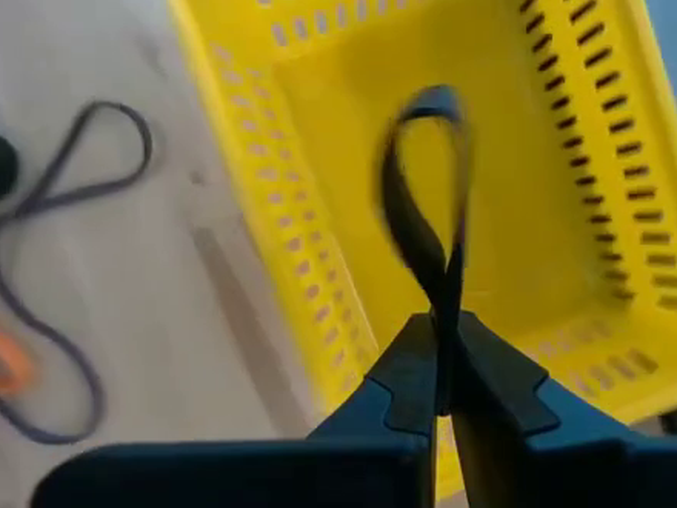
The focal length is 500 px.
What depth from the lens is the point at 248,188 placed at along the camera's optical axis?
0.128 m

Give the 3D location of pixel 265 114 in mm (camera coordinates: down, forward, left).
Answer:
(-43, 157, 22)

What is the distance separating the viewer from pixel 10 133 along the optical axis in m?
0.188

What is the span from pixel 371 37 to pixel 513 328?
11.6 cm

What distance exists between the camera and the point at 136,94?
0.185 metres

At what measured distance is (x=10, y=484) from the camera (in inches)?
7.82

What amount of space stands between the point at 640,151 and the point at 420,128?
0.076 metres

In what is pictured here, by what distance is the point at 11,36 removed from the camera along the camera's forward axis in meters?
0.185

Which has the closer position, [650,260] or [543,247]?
[650,260]

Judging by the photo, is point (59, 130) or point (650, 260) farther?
point (59, 130)

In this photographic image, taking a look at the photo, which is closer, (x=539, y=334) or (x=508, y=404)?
(x=508, y=404)

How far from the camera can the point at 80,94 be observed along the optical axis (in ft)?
0.609

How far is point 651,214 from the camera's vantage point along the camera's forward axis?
0.459 feet

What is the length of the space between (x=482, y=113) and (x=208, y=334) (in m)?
0.128

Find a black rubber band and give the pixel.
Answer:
(428, 173)

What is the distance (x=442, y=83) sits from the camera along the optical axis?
0.574ft

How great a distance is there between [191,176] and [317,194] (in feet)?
0.150

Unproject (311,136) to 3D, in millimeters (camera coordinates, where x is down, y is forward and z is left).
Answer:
(-42, 179, 9)

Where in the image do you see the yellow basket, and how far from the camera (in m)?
(545,236), 0.178 m
